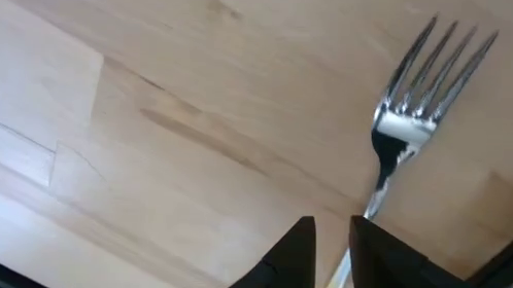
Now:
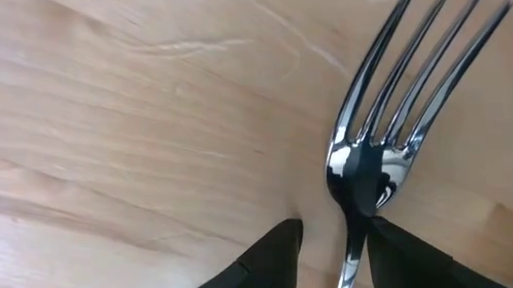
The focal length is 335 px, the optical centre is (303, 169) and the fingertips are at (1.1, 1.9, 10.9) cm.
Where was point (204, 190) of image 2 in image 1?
[288, 129]
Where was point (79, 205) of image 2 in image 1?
[206, 127]
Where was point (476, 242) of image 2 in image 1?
[474, 201]
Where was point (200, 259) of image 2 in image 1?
[275, 180]
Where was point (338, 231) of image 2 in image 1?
[372, 170]
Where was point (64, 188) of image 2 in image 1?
[199, 115]
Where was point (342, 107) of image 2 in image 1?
[389, 84]
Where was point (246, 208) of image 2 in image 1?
[313, 145]
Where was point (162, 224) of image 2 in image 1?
[255, 149]
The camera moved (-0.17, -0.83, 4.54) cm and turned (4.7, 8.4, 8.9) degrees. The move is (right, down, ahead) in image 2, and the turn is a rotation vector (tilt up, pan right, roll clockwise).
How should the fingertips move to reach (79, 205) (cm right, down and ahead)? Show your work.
Match in image 1: (206, 127)
Lens distortion: small
With the camera's turn undone = (206, 127) rotated by (-4.7, -8.4, -8.9) degrees = (147, 173)
Parallax in x = 147 - 79 = 68 px
Pixels from centre = 147 - 303 = -156 px
Depth = (focal length × move right - pixels from centre × move ahead) / parallax = (335 × (-0.17) - (-156) × 4.54) / 68 = (-56.95 - (-708.24)) / 68 = 651.29 / 68 = 9.6 cm
Right of the camera = (x - centre x) × depth / focal length = (79 - 303) × 9.6 / 335 = -6.4 cm
Down from the camera = (y - centre y) × depth / focal length = (205 - 169) × 9.6 / 335 = 1.0 cm
From the fingertips = (right, down, depth) - fingertips = (-6.4, 1.0, 9.6) - (1.1, 1.9, 10.9) = (-7.5, -0.9, -1.3) cm
Would the fingertips close on that exact spot? no
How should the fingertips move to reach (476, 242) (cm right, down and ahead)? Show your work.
Match in image 1: (474, 201)
Lens distortion: small
With the camera's turn undone = (474, 201) rotated by (-4.7, -8.4, -8.9) degrees = (422, 204)
Parallax in x = 422 - 476 = -54 px
Pixels from centre = 422 - 303 = 119 px
Depth = (focal length × move right - pixels from centre × move ahead) / parallax = (335 × (-0.17) - 119 × 4.54) / (-54) = (-56.95 - 540.26) / (-54) = -597.21 / (-54) = 11.1 cm
Right of the camera = (x - centre x) × depth / focal length = (476 - 303) × 11.1 / 335 = 5.7 cm
Down from the camera = (y - centre y) × depth / focal length = (242 - 169) × 11.1 / 335 = 2.4 cm
From the fingertips = (right, down, depth) - fingertips = (5.7, 2.4, 11.1) - (1.1, 1.9, 10.9) = (4.6, 0.5, 0.2) cm
Would the fingertips close on that exact spot? maybe
